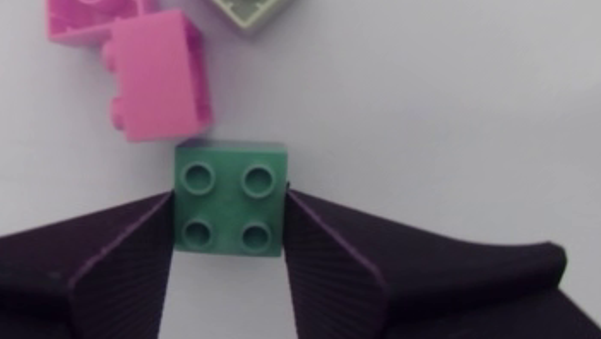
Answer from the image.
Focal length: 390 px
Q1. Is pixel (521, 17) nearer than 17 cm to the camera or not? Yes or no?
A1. yes

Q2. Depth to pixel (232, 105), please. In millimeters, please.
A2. 120

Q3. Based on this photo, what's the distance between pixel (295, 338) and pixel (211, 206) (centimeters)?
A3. 6.8

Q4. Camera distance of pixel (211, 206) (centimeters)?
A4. 10.3

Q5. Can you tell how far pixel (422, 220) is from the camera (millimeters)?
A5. 134

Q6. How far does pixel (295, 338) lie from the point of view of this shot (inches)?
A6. 5.4

